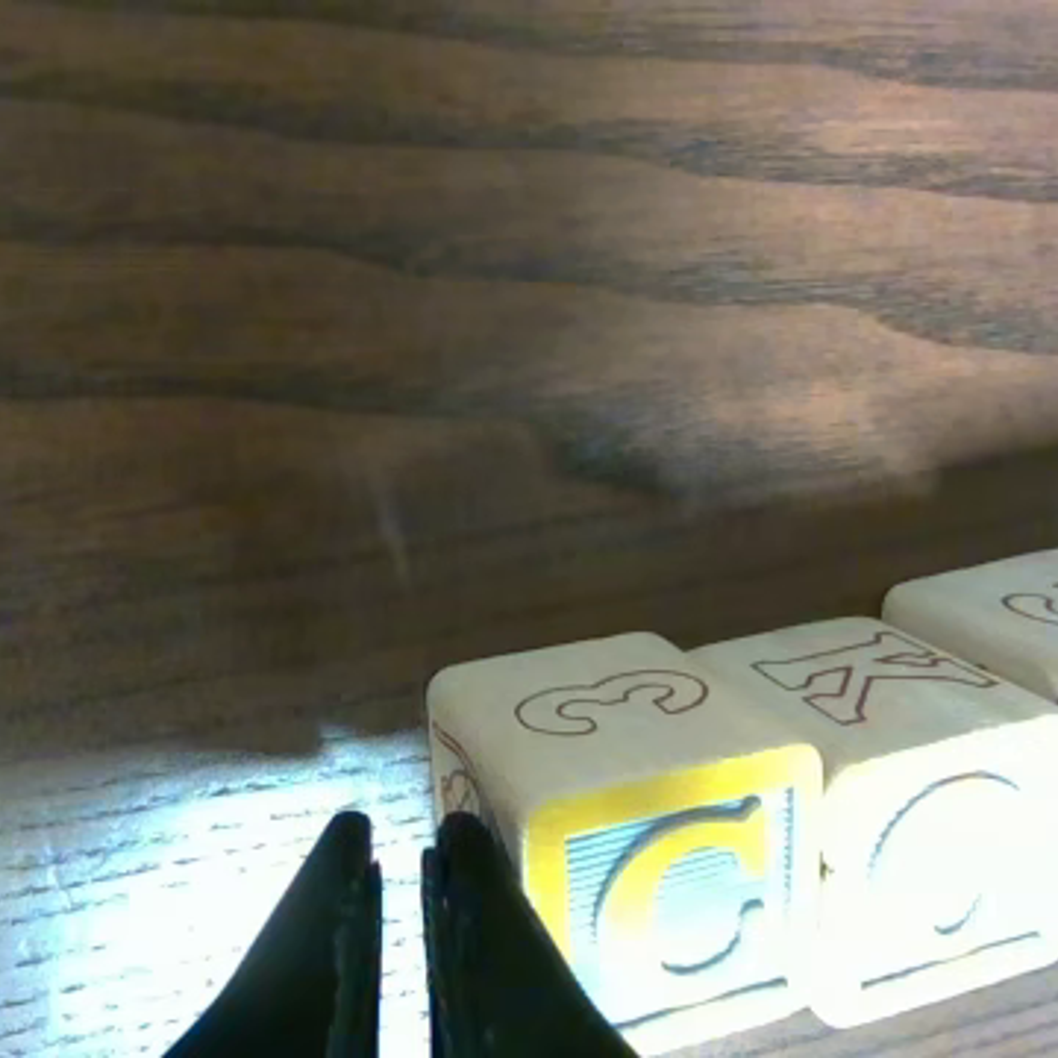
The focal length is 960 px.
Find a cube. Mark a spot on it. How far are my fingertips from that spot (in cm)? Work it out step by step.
Where the fingertips would meet: at (385, 867), depth: about 9.5 cm
Cube: at (953, 750), depth: about 9.0 cm
Ahead = object depth - fingertip depth = 9.0 - 9.5 = -0.5 cm
Right of the fingertips: about 5.4 cm
Down from the fingertips: about -1.3 cm
Distance = sqrt(ahead^2 + right^2 + down^2) = sqrt((-0.5)^2 + 5.4^2 + (-1.3)^2) = 5.6 cm
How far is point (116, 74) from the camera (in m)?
0.087
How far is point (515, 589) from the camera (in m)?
0.109
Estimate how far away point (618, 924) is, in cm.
8.5
